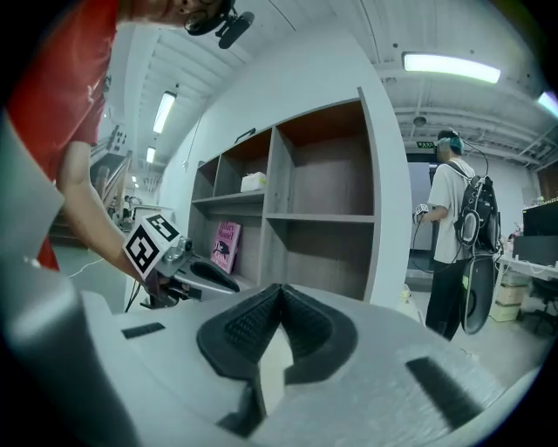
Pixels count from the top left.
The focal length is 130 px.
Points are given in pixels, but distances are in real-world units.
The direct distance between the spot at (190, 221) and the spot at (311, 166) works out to 73 cm.
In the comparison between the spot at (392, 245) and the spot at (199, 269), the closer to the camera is the spot at (199, 269).
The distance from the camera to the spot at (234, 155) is 55 cm.
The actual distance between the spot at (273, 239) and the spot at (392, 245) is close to 32 cm.
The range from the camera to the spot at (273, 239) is 37 cm.
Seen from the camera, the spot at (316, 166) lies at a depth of 41 cm.
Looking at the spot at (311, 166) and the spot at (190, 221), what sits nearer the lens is the spot at (311, 166).
